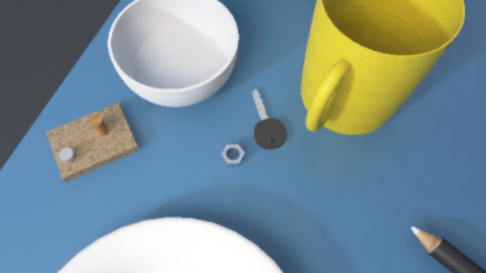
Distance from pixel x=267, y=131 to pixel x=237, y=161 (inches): 1.5
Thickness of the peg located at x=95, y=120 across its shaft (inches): 0.4
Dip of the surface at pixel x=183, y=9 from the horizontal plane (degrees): 78
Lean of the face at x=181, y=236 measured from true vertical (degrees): 60
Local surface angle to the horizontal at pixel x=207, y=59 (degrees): 0
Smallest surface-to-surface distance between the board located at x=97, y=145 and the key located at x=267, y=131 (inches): 3.7
